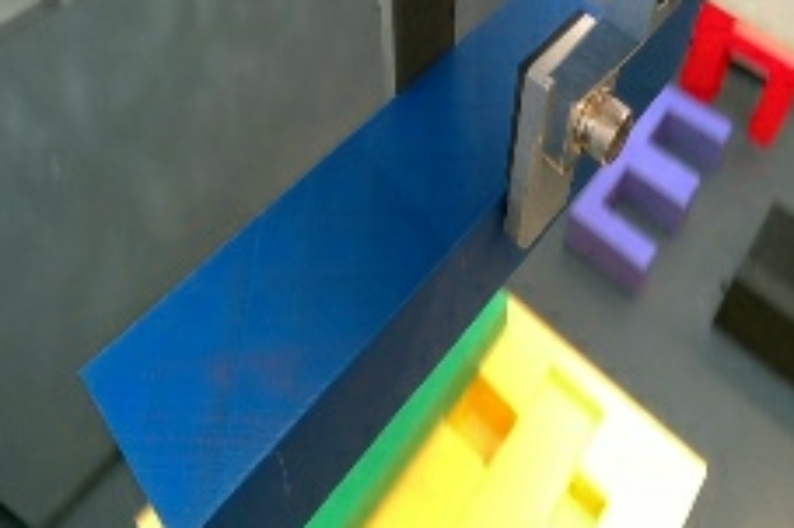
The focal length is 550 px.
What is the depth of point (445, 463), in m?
0.319
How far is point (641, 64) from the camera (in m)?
0.185
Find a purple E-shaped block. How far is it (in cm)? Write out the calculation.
Position in the image: (659, 173)
Opposite edges: (595, 263), (695, 104)
Size in the image = √((695 − 595)² + (263 − 104)²) = 188 px
Real size ≈ 15.5 cm
Depth = focal length × real size / size in the image = 550 × 15.5 / 188 = 45.3 cm
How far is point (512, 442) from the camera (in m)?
0.330
